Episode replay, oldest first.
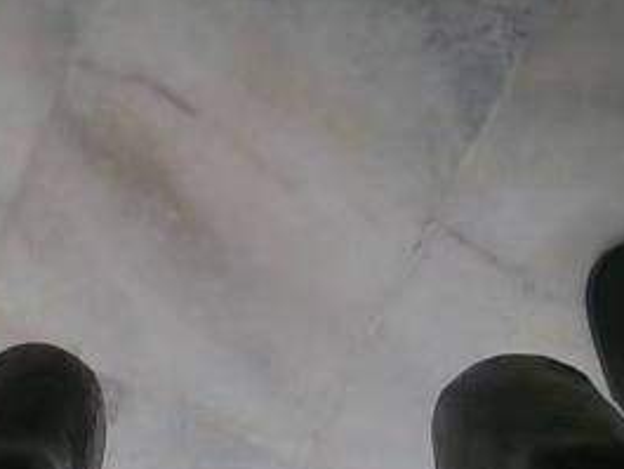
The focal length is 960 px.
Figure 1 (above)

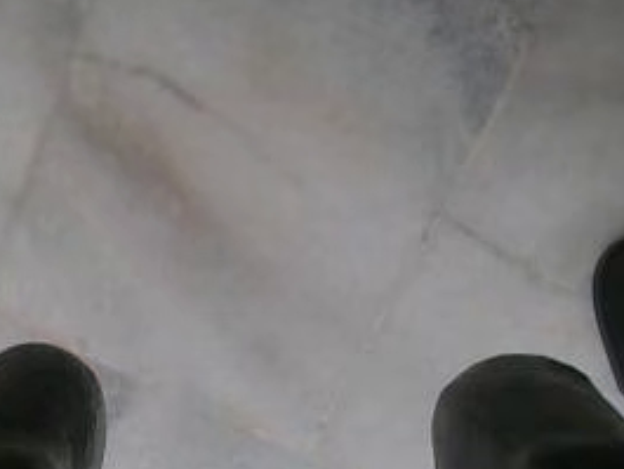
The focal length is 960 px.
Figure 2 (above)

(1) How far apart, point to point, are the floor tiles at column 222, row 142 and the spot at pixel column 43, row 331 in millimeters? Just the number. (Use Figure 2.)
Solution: 189
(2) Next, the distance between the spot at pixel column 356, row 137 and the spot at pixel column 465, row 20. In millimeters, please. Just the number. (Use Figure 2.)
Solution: 96
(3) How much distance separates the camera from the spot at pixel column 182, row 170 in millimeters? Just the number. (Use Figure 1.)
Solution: 669
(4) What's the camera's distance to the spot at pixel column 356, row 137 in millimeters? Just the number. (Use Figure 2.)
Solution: 648
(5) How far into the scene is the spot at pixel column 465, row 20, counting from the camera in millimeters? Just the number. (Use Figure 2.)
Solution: 636
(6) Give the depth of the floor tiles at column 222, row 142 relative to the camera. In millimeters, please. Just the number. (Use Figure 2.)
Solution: 663
